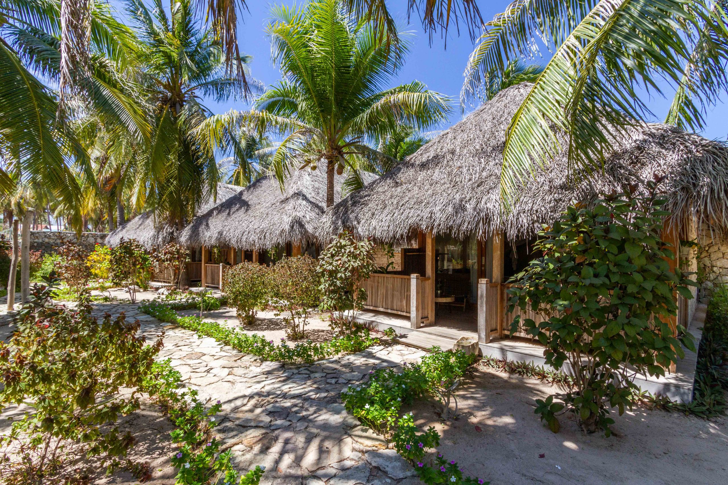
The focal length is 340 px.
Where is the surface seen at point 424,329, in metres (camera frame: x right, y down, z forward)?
(1.15, 1.64, 6.40)

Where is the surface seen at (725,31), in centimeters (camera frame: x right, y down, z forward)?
(246, -143, 232)

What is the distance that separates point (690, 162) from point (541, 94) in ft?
7.62

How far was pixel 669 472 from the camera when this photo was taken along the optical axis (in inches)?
106

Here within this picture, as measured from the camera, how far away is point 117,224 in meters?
20.5

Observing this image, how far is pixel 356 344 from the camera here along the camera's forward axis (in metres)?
5.73

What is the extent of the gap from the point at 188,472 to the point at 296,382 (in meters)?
2.20

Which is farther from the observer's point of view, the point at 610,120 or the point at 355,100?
the point at 355,100

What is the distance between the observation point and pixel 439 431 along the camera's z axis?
129 inches

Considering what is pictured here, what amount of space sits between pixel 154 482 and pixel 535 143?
4217 millimetres

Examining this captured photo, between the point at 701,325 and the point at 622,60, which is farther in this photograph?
the point at 701,325

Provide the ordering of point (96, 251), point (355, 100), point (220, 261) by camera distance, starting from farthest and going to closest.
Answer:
point (220, 261) > point (96, 251) > point (355, 100)

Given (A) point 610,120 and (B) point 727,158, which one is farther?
(B) point 727,158

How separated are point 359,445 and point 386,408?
1.41ft

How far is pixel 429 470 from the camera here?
7.61 ft

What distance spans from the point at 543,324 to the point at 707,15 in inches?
109

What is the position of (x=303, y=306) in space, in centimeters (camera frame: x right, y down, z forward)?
(-119, 125, 665)

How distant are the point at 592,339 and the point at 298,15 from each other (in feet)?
27.9

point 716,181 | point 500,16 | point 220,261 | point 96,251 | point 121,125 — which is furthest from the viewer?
point 220,261

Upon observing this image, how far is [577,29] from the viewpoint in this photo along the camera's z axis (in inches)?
121

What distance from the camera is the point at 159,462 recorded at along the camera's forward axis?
108 inches

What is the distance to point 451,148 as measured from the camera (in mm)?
7273

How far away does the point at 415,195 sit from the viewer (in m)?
6.82
